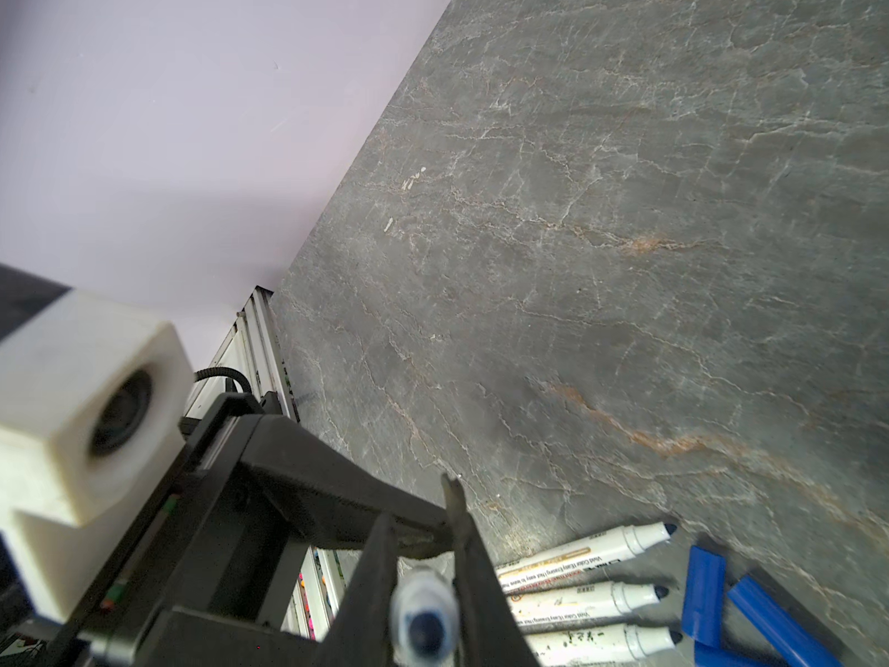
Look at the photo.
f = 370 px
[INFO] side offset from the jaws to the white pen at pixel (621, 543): 10.3 cm to the right
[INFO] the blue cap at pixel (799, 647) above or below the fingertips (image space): below
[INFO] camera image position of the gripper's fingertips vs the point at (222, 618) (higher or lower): higher
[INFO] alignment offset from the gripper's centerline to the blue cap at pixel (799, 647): 14.6 cm to the right / 8.3 cm down
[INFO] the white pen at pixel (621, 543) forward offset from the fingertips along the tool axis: 6.0 cm
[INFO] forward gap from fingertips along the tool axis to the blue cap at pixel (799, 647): 1.2 cm
